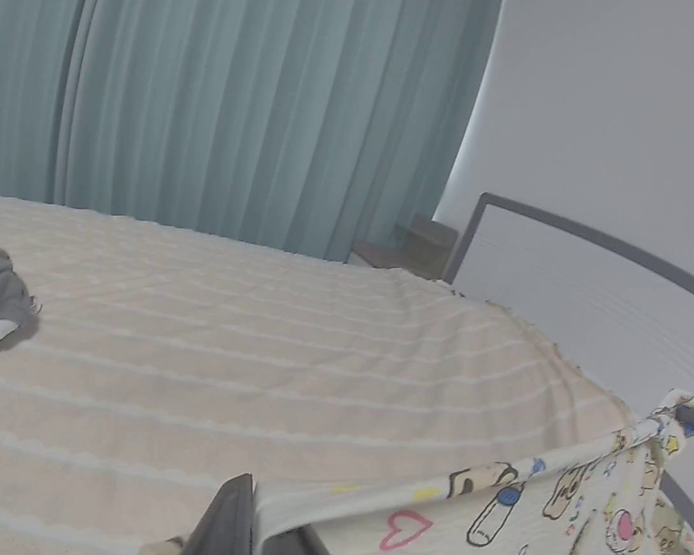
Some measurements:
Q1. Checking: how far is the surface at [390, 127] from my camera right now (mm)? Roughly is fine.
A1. 1517 mm from the camera.

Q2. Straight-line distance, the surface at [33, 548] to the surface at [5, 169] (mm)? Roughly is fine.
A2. Straight line: 1539 mm.

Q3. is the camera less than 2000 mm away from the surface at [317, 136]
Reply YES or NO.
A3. YES

